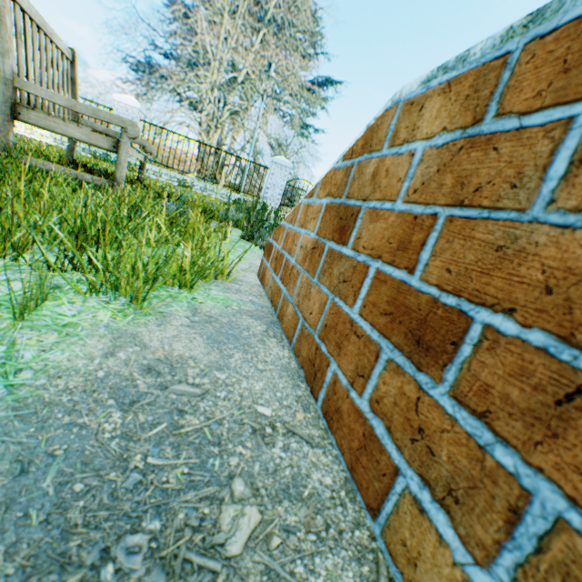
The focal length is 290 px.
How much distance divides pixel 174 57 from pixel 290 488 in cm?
6725

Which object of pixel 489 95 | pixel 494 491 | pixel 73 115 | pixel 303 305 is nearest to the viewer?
pixel 494 491

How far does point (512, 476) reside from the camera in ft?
0.92

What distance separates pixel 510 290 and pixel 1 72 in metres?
3.40

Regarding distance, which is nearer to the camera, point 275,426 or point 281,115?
point 275,426

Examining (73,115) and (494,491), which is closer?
(494,491)

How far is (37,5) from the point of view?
4044cm

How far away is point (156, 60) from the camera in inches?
1951

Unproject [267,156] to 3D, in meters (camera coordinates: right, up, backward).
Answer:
(-5.00, 28.92, -62.75)

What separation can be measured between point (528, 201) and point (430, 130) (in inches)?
10.6

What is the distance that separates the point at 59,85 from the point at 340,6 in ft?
220

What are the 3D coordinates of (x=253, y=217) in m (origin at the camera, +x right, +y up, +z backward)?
(-0.41, 0.80, -3.18)

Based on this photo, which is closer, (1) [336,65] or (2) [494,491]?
(2) [494,491]

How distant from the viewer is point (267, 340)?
97 centimetres

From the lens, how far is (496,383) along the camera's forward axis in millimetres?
314

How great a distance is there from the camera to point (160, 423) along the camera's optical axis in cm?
51

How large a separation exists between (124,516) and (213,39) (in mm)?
68132

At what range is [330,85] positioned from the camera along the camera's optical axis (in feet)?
187

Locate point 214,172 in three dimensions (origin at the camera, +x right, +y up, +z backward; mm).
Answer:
(-16133, 24915, -61094)

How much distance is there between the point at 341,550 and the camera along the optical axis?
1.32 feet

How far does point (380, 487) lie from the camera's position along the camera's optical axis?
0.44m

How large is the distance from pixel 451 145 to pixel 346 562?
625 millimetres

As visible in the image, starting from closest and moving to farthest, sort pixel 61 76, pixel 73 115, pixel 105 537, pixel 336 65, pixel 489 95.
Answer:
pixel 105 537 < pixel 489 95 < pixel 61 76 < pixel 73 115 < pixel 336 65
